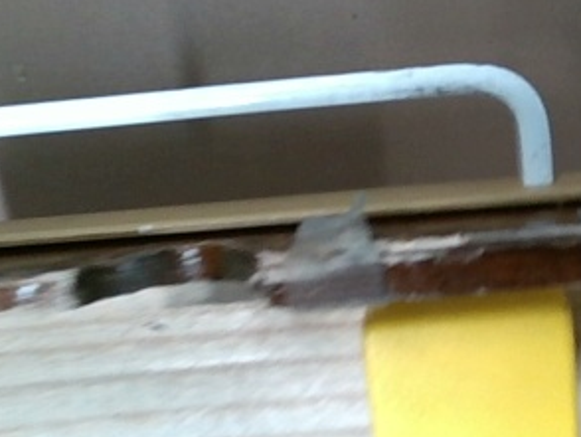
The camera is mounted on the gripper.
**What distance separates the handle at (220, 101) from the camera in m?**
About 0.185 metres from the camera.

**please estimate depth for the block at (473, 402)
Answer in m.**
0.177 metres or so.

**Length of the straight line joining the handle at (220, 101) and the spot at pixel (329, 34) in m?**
About 0.149 metres apart.

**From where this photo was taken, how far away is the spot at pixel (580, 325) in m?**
About 0.222 metres.

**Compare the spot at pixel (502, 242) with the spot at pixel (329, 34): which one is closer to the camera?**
The spot at pixel (502, 242) is the nearer one.

